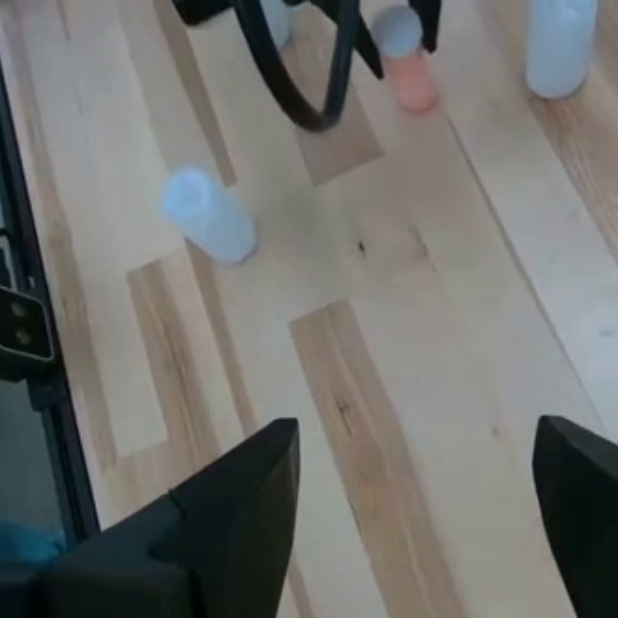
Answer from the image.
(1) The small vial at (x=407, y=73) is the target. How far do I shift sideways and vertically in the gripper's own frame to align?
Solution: right 14 mm, then up 77 mm
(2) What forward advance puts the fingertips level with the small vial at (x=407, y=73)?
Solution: ~267 mm
